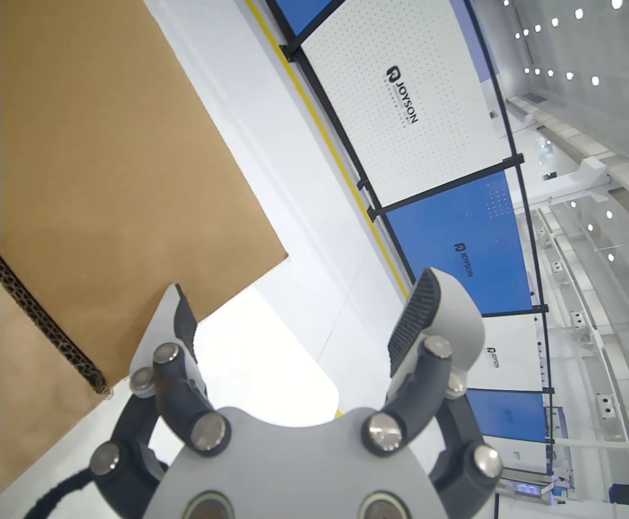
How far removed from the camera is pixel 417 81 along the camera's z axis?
158.3cm

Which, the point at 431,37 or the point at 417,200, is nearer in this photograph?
the point at 431,37

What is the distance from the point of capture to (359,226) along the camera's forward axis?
2.079 m

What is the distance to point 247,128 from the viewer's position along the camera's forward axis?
1.342m

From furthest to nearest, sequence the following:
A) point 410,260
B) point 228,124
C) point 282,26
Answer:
1. point 410,260
2. point 282,26
3. point 228,124

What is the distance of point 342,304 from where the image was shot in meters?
1.656

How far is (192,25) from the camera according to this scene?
1192 mm

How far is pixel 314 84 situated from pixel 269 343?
7.176 feet

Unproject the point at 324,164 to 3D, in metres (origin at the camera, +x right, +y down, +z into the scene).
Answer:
(0.144, -0.745, 1.864)

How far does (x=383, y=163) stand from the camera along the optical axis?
6.631ft

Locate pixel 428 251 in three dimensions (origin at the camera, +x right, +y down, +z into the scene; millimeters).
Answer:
(1151, -73, 2227)

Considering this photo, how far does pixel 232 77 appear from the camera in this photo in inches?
52.32

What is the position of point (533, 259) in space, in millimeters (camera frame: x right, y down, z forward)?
(1848, -14, 1836)

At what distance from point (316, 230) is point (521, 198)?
1.540 meters

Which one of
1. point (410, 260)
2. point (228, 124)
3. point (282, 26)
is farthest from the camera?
point (410, 260)

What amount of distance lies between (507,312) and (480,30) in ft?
7.415

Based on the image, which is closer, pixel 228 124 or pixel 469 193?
pixel 228 124

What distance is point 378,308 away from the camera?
2.029 m

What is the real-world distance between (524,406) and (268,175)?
3.925 m

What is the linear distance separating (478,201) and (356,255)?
41.25 inches

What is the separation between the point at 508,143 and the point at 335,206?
1.271 m

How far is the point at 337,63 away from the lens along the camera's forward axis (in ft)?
5.717
